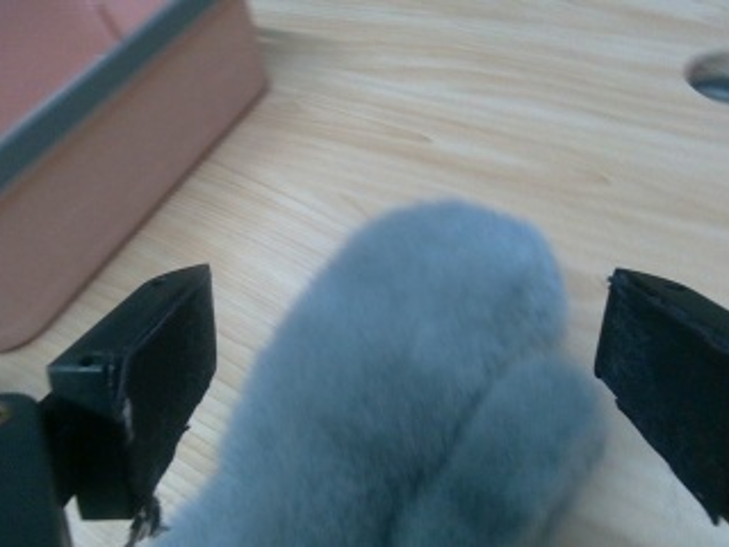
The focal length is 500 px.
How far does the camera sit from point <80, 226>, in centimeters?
Approx. 25.0 cm
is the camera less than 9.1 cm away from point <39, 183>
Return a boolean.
False
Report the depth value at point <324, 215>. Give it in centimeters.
Approx. 27.0 cm
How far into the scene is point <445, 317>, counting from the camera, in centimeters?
Approx. 19.7 cm
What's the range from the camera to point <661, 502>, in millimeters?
Approx. 170 mm
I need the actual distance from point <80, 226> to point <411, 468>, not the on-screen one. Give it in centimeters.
Approx. 20.1 cm
